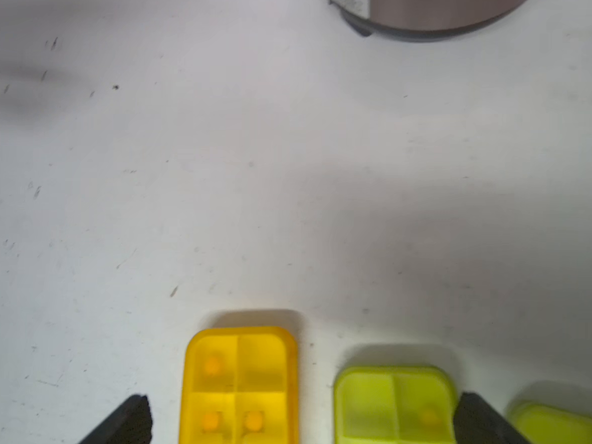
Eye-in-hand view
[INFO] gap fingertips the lime pillbox at pixel x=395, y=442: 0.118m
[INFO] L/R offset to the orange-yellow pillbox at pixel x=238, y=425: 0.039m left
[INFO] Fingers up or down in cam image for the orange-yellow pillbox at pixel x=238, y=425: down
